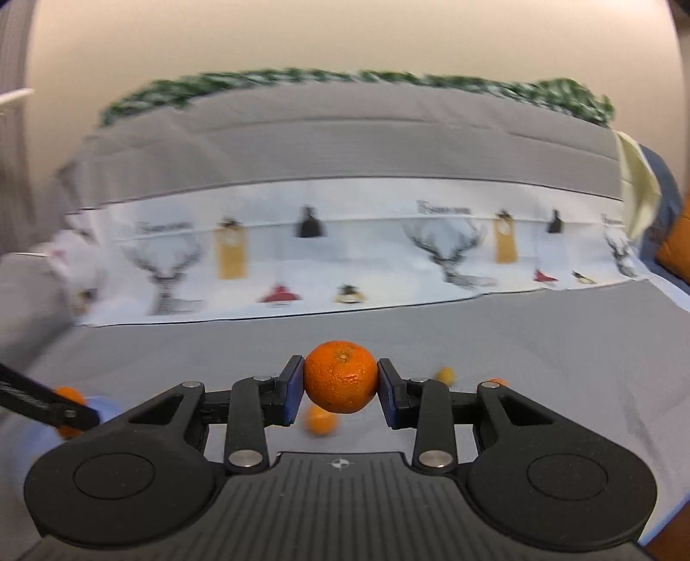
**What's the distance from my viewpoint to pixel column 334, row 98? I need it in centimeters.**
60.6 cm

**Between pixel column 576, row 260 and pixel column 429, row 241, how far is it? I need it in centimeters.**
44.5 cm

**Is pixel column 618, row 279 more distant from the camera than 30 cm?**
Yes

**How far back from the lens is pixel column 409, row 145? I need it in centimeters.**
63.2 cm

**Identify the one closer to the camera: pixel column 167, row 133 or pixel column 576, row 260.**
Pixel column 167, row 133

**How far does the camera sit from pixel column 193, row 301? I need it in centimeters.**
61.9 cm

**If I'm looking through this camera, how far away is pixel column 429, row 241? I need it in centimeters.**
67.8 cm

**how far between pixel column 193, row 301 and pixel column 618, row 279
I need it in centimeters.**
107.7 cm

